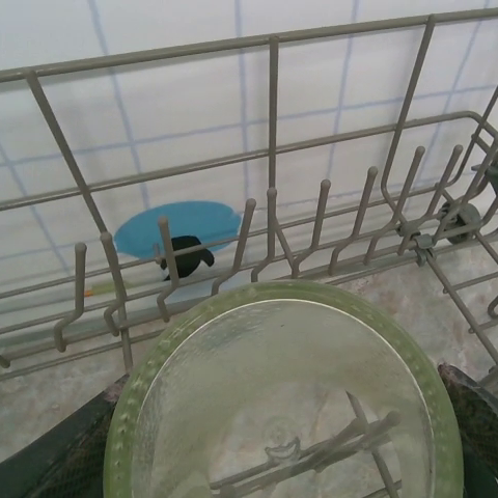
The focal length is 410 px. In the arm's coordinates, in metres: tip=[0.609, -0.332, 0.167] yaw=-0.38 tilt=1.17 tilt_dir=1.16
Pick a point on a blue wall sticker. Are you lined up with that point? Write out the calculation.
Blue wall sticker: pixel (209, 220)
Going straight down, the gripper lands at: (292, 390)
Offset right in the image ≈ -0.051 m
Offset up in the image ≈ 0.168 m
Image right, in the arm's axes = (cos(yaw), sin(yaw)) = (cos(-0.38), sin(-0.38)) = (0.929, -0.371)
Image up, in the arm's axes = (-sin(yaw), cos(yaw)) = (0.371, 0.929)
Move = offset right × image right + offset up × image up = -0.051 × (0.929, -0.371) + 0.168 × (0.371, 0.929) = (0.015, 0.175) m
Target = tip + move = (0.609, -0.332) + (0.015, 0.175) = (0.624, -0.157) m
Distance to move = √(0.015² + 0.175²) = 0.176 m
Lined up (within 0.02 m)? 0.176 ≥ 0.02, so no
